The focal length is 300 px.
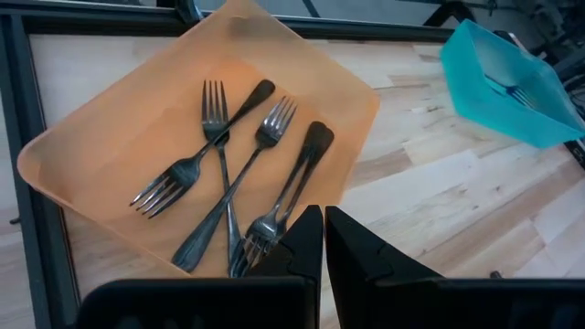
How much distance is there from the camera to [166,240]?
0.238 m

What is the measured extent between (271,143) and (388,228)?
0.163 m

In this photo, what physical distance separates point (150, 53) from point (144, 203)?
0.538ft

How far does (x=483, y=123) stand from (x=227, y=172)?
467 millimetres

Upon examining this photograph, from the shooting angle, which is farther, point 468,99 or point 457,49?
point 457,49

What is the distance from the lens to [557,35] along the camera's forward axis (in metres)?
3.633

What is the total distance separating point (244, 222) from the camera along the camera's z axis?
0.272 metres

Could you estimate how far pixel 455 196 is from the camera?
1.326 feet

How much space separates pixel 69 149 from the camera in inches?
8.06

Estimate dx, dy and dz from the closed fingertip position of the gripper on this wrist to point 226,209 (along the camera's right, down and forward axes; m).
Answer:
(-0.073, 0.019, 0.157)

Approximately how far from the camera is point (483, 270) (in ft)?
1.193

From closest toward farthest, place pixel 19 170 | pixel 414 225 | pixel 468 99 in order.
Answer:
pixel 19 170
pixel 414 225
pixel 468 99

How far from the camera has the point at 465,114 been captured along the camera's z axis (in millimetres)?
503

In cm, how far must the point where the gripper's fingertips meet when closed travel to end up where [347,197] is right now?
22.5

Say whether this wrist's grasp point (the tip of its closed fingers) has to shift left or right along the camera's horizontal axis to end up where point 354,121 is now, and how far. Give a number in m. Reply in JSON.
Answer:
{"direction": "right", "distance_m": 0.059}

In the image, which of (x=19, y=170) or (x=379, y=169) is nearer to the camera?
(x=19, y=170)

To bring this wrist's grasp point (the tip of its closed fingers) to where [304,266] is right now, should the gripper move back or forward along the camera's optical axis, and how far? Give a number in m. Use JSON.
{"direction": "back", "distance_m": 0.047}

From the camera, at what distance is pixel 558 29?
11.963 feet

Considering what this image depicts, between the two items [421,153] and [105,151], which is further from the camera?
[421,153]

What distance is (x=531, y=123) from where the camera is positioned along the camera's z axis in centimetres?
50.4

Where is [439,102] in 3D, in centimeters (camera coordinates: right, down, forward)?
(24.2, -10.9, 49.5)

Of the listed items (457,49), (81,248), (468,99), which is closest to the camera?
(81,248)

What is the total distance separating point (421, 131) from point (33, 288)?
0.455 meters

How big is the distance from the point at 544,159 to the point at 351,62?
43.2 cm

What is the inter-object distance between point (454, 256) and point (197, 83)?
35.8cm

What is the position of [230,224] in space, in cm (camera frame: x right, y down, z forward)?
(-5.7, 5.0, 26.2)

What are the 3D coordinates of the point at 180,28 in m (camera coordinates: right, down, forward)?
(-0.126, -0.151, 0.321)
